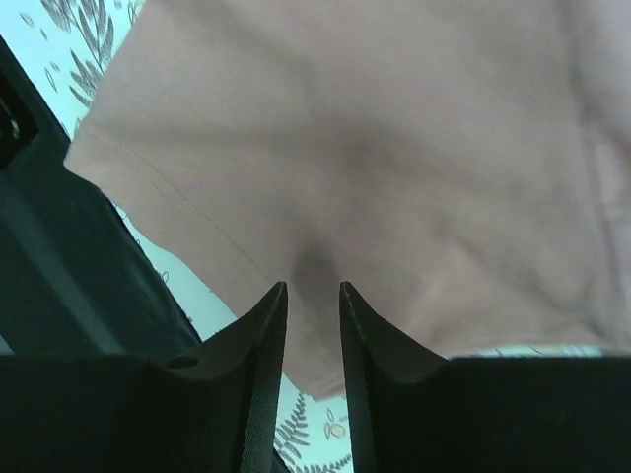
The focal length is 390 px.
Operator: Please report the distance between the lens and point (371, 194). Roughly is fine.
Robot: About 145 millimeters.
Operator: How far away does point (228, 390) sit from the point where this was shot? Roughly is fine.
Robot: About 55 millimeters.
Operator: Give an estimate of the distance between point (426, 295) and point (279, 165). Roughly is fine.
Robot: About 77 millimeters.
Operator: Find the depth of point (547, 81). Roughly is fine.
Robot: About 120 millimeters.
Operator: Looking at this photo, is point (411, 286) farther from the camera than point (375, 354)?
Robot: Yes.
